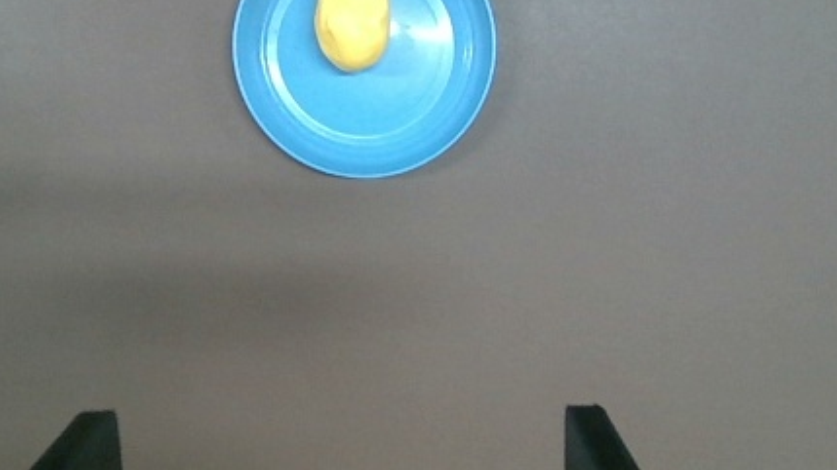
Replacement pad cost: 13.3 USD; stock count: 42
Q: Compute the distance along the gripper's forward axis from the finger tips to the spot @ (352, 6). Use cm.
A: Approximately 38.2 centimeters.
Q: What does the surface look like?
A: plain, smooth, greyish-brown
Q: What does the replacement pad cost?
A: The replacement pad costs 13.3 USD.
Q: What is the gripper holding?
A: nothing
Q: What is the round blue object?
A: a plate
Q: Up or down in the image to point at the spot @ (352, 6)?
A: Nudge it up.
